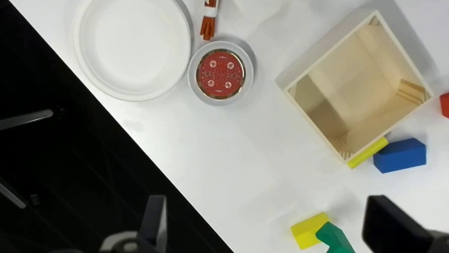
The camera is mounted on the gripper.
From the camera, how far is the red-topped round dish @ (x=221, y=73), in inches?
19.4 in
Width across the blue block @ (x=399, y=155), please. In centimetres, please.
4.1 cm
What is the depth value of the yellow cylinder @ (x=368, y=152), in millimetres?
512 mm
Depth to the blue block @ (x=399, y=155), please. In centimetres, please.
50.8 cm
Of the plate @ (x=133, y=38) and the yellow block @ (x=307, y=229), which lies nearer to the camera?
The plate
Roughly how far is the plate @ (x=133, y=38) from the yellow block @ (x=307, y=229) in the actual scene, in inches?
14.8 in
